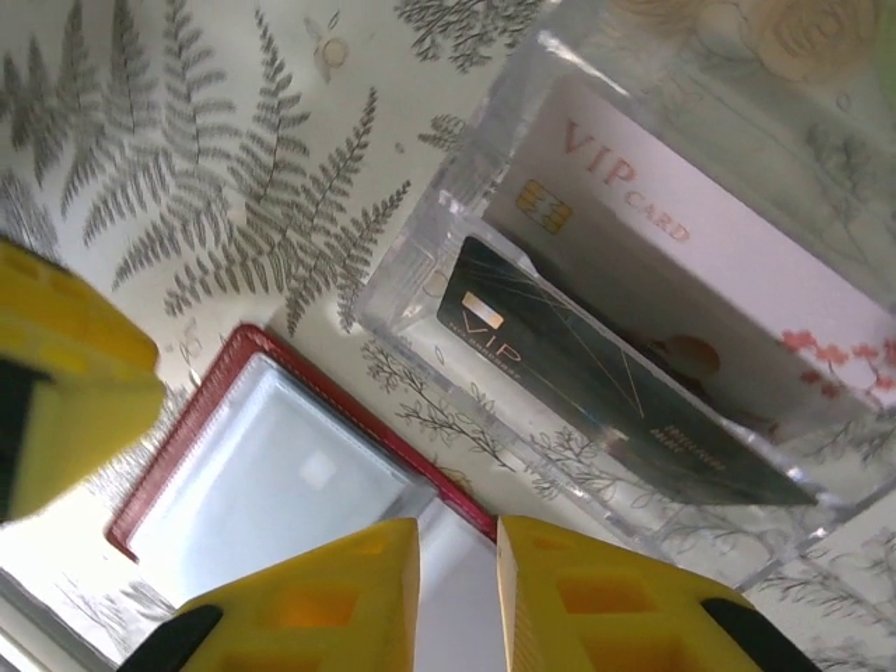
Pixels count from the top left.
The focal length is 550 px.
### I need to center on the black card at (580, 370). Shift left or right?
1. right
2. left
1

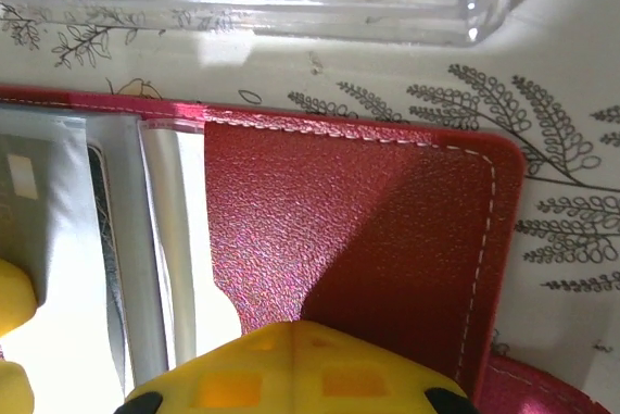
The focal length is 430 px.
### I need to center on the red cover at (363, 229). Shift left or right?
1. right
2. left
1

